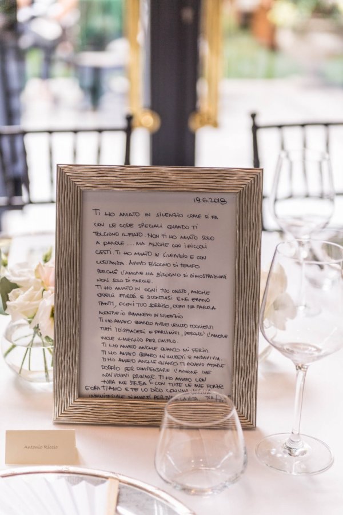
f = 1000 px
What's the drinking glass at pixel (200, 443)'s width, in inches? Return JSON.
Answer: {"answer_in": 3.9}
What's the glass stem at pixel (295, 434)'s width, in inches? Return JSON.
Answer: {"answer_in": 0.3}
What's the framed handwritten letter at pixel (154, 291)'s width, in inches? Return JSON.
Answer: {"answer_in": 8.9}
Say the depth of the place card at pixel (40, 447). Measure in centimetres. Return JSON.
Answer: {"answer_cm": 104.5}
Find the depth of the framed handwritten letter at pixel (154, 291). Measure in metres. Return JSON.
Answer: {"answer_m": 1.104}
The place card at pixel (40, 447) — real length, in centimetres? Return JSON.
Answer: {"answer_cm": 7.3}
